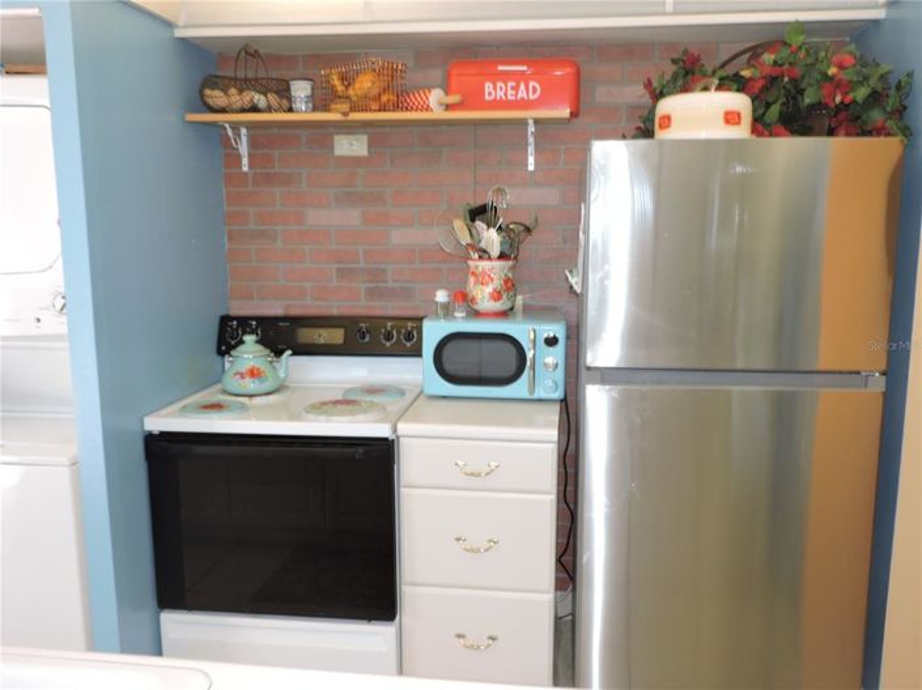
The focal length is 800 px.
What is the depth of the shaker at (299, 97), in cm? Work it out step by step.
Endpoints: (301, 78), (301, 112)
True size: about 11.2 cm
Apparent size = 112 - 78 = 34 px
Distance = focal length * true size / apparent size = 800 * 11.2 / 34 = 263.5 cm
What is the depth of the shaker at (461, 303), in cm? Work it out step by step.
Endpoints: (459, 289), (461, 318)
True size: about 9.2 cm
Apparent size = sqrt((461 - 459)^2 + (318 - 289)^2) = 29 px
Distance = focal length * true size / apparent size = 800 * 9.2 / 29 = 253.8 cm
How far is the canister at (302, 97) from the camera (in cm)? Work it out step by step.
Endpoints: (301, 78), (301, 112)
True size: about 11.3 cm
Apparent size = 112 - 78 = 34 px
Distance = focal length * true size / apparent size = 800 * 11.3 / 34 = 265.9 cm
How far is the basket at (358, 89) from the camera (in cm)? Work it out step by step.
Endpoints: (321, 86), (405, 83)
True size: about 28.5 cm
Apparent size = sqrt((405 - 321)^2 + (86 - 83)^2) = 84 px
Distance = focal length * true size / apparent size = 800 * 28.5 / 84 = 271.4 cm
